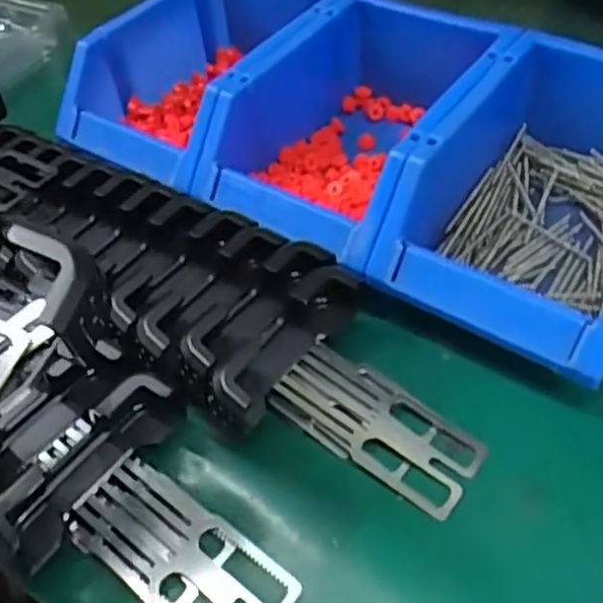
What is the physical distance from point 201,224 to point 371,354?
4.46 inches

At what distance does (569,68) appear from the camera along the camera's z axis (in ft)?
1.361

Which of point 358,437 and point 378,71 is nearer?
point 358,437

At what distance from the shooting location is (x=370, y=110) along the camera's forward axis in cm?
49.7

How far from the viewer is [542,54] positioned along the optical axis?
415 mm

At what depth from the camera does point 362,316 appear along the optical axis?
371 mm

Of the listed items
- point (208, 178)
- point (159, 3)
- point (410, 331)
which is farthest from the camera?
point (159, 3)

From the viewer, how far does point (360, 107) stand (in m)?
0.504

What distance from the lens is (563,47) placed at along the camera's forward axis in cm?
41.1

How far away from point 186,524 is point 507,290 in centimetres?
18.2

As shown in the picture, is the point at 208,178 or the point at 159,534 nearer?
the point at 159,534

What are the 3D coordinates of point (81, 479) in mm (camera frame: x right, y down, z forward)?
(-97, 79, 310)

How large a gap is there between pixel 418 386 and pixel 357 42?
24.3 cm

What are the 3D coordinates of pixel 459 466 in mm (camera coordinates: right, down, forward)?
(71, 74, 322)

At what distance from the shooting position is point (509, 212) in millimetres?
413

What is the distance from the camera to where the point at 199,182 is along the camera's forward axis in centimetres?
40.8

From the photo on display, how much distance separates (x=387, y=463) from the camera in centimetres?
32.4

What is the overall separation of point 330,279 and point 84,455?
0.140 m

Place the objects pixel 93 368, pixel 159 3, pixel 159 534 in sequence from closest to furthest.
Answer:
pixel 159 534
pixel 93 368
pixel 159 3

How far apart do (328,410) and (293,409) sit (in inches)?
0.69

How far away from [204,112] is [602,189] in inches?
9.36

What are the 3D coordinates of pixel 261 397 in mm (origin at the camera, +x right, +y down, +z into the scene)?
(-19, 45, 332)
